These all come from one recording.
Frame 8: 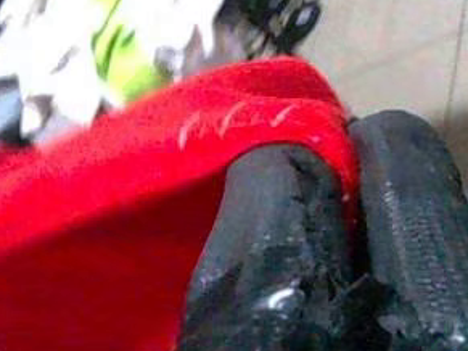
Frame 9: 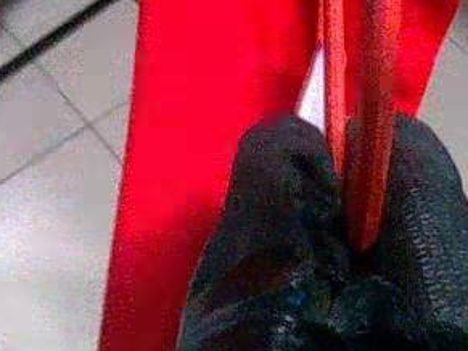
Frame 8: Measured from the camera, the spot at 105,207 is 100 mm away.
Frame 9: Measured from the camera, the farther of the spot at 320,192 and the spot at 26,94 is the spot at 26,94.
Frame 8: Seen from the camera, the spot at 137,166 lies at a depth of 96 mm.
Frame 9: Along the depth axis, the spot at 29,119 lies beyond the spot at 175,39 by 783 mm.
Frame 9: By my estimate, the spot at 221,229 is 71 mm from the camera.
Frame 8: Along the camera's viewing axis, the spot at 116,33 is 619 mm out.
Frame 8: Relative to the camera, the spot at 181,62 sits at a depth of 572 mm.
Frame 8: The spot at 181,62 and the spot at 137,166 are 487 mm apart.
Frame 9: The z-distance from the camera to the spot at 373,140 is 65 mm.
